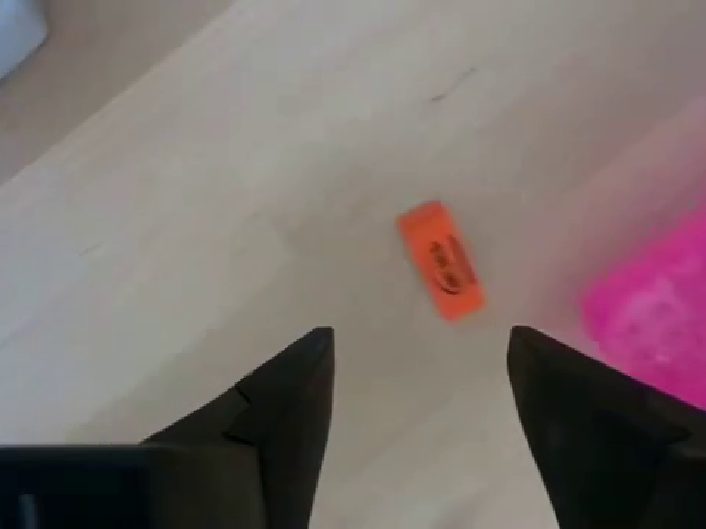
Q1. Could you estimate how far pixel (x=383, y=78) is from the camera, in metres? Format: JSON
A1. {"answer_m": 0.193}

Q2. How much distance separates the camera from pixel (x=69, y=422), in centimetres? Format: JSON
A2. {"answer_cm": 21.0}

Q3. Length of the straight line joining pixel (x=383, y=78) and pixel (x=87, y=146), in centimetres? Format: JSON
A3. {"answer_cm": 11.9}

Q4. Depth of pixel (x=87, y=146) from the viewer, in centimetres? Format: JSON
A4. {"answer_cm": 19.0}

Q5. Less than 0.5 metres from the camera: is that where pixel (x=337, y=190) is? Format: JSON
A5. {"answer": true}

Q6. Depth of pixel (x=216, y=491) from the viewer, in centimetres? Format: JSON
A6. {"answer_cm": 4.8}

